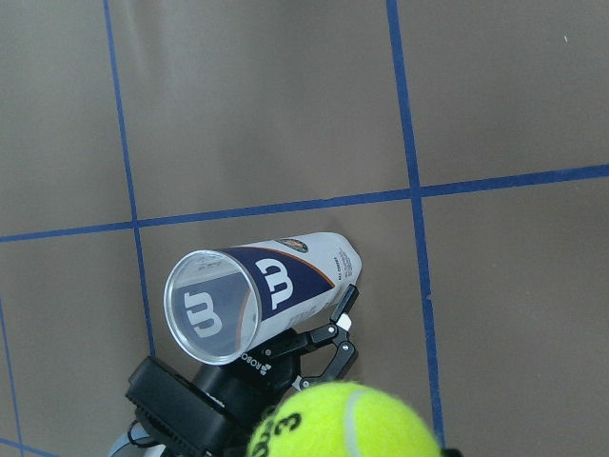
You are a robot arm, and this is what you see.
Depth to pixel (132, 45), please.
(A) 59.2 cm
(B) 115.6 cm
(A) 59.2 cm
Which is farther from the spot the photo was taken from, pixel (176, 23) or pixel (503, 21)?
(A) pixel (176, 23)
(B) pixel (503, 21)
(A) pixel (176, 23)
How far is pixel (186, 387) from where the picture was taken?
(A) 32.8 cm
(B) 51.8 cm
(A) 32.8 cm
Tell me whether pixel (307, 45) is closer to the camera than pixel (105, 417).
(A) Yes
(B) No
(A) Yes
What's the depth to pixel (339, 306)?
(A) 75.7 cm
(B) 39.1 cm
(B) 39.1 cm
